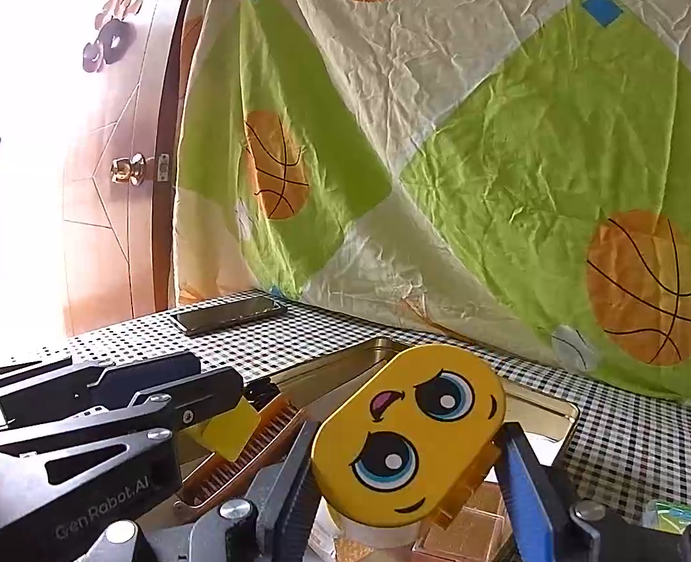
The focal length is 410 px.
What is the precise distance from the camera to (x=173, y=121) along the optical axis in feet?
2.27

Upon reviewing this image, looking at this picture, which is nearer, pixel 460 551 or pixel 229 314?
pixel 460 551

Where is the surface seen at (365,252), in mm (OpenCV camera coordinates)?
(26, -37, 530)

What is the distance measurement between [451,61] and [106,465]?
1.563ft

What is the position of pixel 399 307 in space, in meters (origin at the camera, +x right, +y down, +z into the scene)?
(0.071, 0.035, 0.527)

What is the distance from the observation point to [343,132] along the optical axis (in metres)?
0.52

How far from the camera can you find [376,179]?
511 millimetres

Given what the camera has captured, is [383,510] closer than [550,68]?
Yes

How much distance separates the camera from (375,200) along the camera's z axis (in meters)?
0.52

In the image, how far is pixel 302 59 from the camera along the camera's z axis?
0.54m

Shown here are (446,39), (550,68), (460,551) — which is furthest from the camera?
(446,39)

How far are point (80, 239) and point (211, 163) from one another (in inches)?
24.40

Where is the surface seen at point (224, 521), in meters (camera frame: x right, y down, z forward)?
(-0.027, 0.048, 0.070)

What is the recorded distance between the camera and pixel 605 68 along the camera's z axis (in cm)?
31.6

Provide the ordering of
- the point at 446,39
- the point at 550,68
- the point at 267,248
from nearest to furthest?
1. the point at 550,68
2. the point at 446,39
3. the point at 267,248

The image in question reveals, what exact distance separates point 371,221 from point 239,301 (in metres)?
0.23

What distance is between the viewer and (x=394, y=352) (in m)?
0.37

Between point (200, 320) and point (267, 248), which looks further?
point (267, 248)

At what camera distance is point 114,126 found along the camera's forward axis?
31.13 inches

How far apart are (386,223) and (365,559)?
1.325ft

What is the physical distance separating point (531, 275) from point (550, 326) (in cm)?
6.5

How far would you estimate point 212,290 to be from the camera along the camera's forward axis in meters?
0.72

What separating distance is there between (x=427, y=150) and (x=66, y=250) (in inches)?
45.94
